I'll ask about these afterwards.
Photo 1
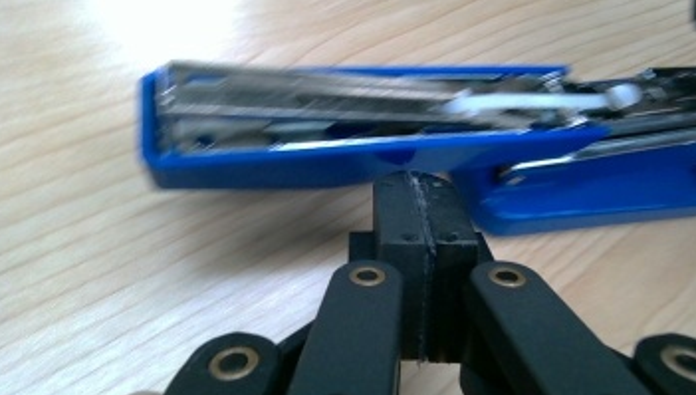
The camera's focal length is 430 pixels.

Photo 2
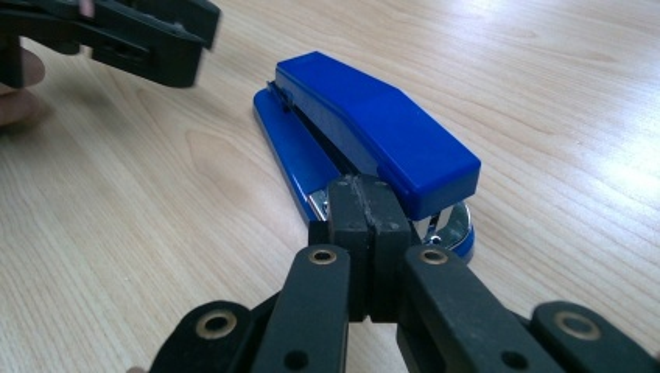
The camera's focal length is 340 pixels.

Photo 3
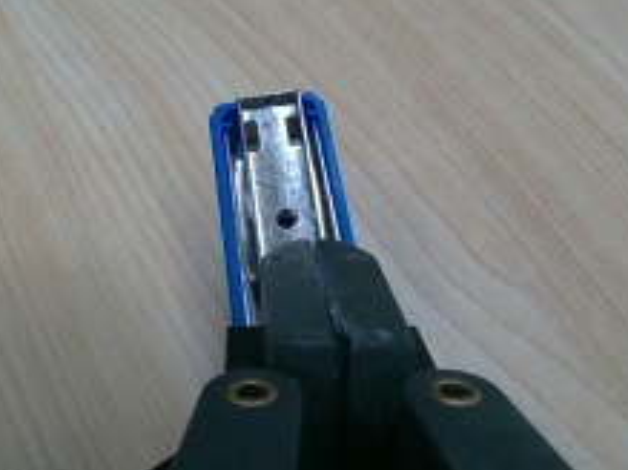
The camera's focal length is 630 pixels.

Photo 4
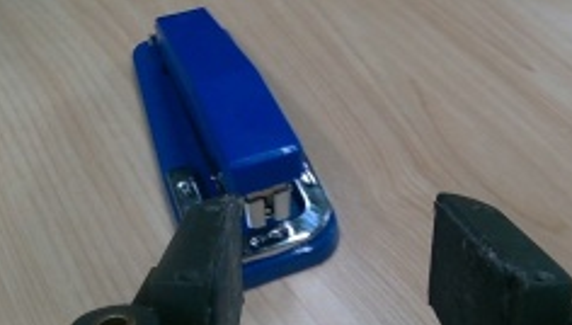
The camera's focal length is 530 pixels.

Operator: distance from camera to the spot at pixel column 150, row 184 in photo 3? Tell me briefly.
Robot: 18.3 cm, roughly.
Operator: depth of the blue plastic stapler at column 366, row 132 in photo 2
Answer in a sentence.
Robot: Its depth is about 8.9 cm.
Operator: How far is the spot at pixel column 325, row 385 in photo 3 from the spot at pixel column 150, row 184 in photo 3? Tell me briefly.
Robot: Best guess: 12.2 cm.
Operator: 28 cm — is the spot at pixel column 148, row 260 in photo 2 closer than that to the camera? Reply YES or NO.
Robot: YES
